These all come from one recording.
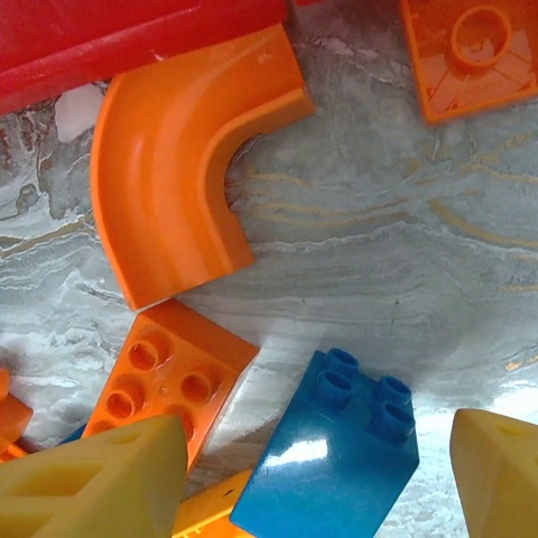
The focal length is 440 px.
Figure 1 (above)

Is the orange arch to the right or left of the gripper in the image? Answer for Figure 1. left
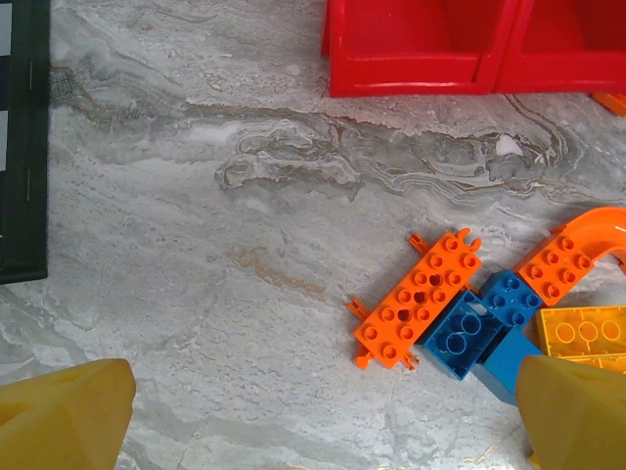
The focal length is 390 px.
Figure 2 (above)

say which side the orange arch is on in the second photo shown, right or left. right
